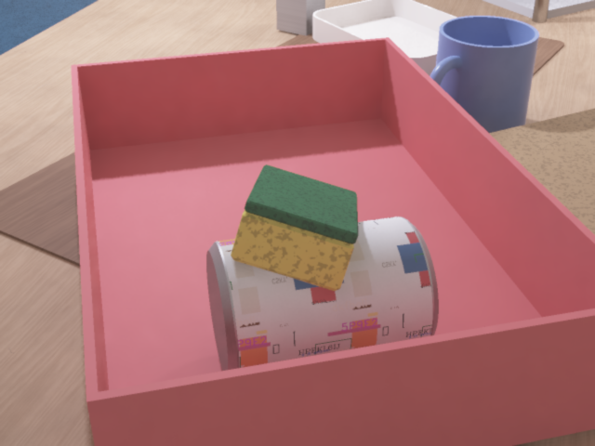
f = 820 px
Which of the sponge seen at (297,228) and the mug seen at (487,69) is the camera farther from? Tell me briefly.
The mug sits farther back.
What distance is point (433,50) from the camera at? Tell me briefly.
Close to 34.3 inches.
Tell me how far into the scene the can seen at (318,315) sits, measured from the camera. Tell me briefly.
The depth is 15.9 inches.
